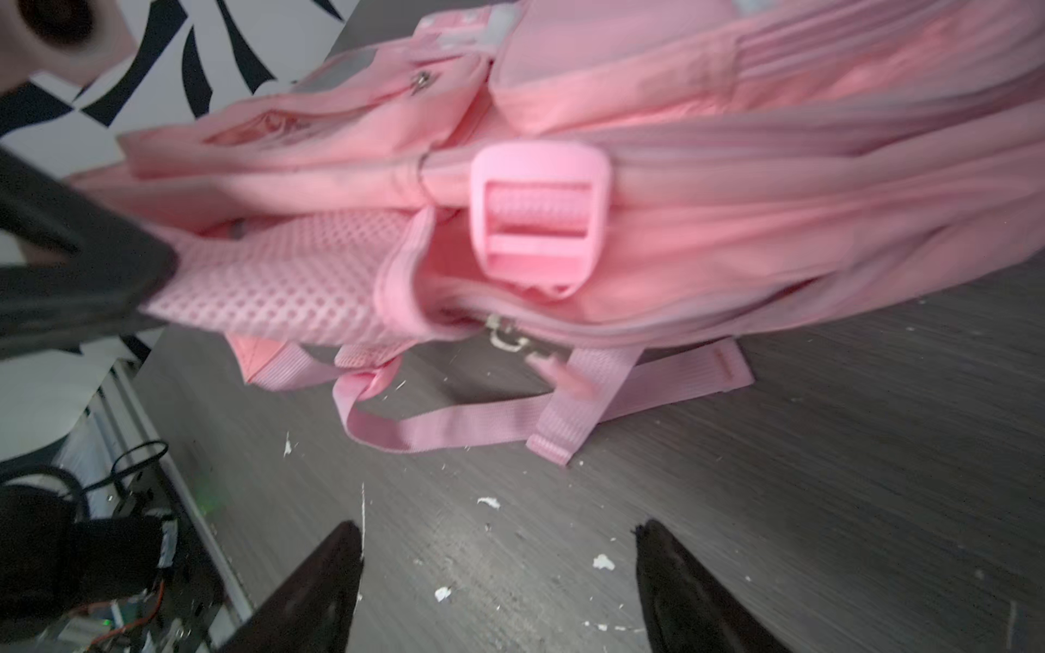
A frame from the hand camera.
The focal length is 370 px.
Question: If the buckle seen at [540, 220] stays put, does the loose strap seen at [452, 420] need a nudge closer to the camera or farther from the camera to meet it?
Answer: closer

Question: Based on the photo, is the buckle seen at [540, 220] narrow enough to grip with fingers that open to 5.1 cm? Reply YES or NO.
Answer: YES

Question: Vertically in the image, from the loose strap seen at [452, 420] to the buckle seen at [540, 220]: up or down?
Answer: up

